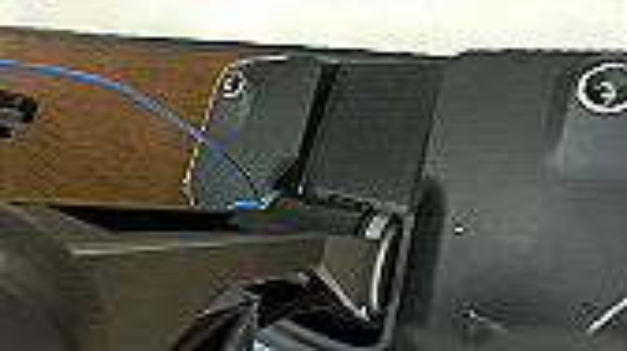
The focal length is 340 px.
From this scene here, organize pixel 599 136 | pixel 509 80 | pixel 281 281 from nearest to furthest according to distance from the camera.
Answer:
pixel 281 281 < pixel 599 136 < pixel 509 80

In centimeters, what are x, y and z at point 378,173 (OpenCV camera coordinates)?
(9.6, -0.3, 49.4)

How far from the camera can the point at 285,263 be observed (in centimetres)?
25.0

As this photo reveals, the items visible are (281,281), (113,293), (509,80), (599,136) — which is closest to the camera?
(113,293)

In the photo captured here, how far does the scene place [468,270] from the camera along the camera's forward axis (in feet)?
1.27

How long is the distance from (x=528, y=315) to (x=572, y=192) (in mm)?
142

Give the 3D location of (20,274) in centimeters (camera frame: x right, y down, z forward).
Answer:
(-10.1, 3.4, 11.6)

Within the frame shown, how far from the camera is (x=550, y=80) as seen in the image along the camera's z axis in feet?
1.29

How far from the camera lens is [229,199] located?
0.58 m

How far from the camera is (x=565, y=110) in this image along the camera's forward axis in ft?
1.25

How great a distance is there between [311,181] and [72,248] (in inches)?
16.79

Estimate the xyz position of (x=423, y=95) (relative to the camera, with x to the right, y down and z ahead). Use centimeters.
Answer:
(16.3, -11.9, 49.8)

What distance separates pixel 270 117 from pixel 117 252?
0.46 meters

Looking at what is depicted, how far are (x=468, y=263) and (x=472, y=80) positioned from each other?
0.23 m

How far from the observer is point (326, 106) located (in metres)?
0.57

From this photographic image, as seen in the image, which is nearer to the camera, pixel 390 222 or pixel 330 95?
pixel 390 222

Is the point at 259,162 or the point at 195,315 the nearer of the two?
the point at 195,315

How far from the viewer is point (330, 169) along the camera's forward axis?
53.5 centimetres

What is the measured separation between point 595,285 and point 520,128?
0.595ft

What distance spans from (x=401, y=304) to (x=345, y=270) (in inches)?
4.88

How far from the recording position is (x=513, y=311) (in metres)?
0.36

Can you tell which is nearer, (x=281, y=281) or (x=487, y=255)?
(x=281, y=281)

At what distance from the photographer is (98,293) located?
128 millimetres
